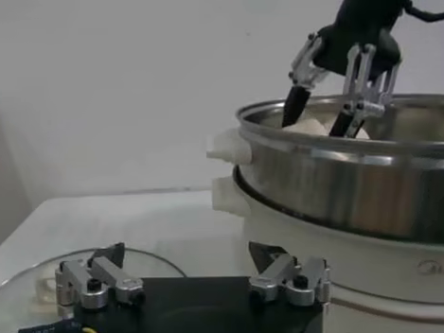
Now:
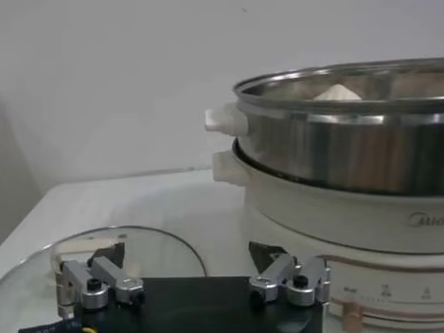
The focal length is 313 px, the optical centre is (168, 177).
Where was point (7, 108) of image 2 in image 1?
[2, 117]
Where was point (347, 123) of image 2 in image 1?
[354, 161]
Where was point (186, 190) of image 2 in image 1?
[181, 211]
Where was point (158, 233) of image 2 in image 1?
[151, 257]
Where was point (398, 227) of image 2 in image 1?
[407, 274]
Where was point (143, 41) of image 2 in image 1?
[145, 58]
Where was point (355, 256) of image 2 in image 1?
[360, 301]
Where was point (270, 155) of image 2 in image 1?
[273, 188]
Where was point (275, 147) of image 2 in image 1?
[280, 180]
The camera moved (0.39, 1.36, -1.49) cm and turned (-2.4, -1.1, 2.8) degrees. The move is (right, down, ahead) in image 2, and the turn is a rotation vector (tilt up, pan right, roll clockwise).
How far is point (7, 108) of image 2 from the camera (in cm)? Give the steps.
Match in image 1: (2, 117)
Lens distortion: small
Without the rotation = (2, 117) rotated by (2.4, 1.1, -2.8) degrees = (5, 112)
Disparity in y = 112 − 108 = 4 px, too small to triangulate
Depth ≈ 69.8 cm
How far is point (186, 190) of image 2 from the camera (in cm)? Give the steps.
Match in image 1: (181, 211)
Lens distortion: small
Without the rotation = (181, 211) rotated by (2.4, 1.1, -2.8) degrees = (188, 197)
Disparity in y = 197 − 190 = 7 px, too small to triangulate
Depth ≈ 63.8 cm
